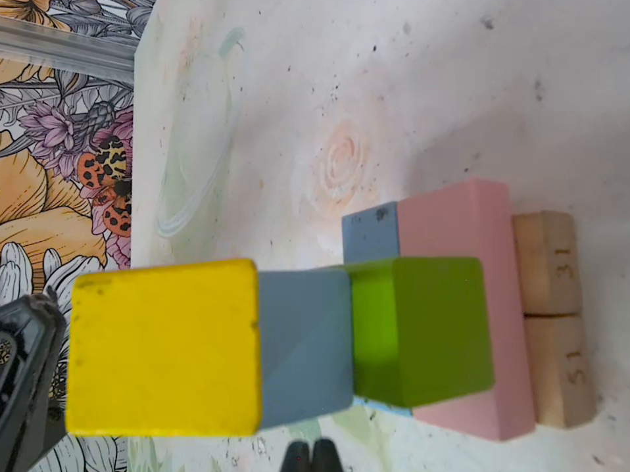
Prompt: With y measured upward from the image's bottom edge, which of the pink brick @ x=456, y=221 or the green brick @ x=421, y=317 comes first when sorting by y ascending?
Response: The green brick

Prompt: If the camera pans steadily, which direction, left or right, keeps the green brick @ x=421, y=317 in view the longest?
Response: Right

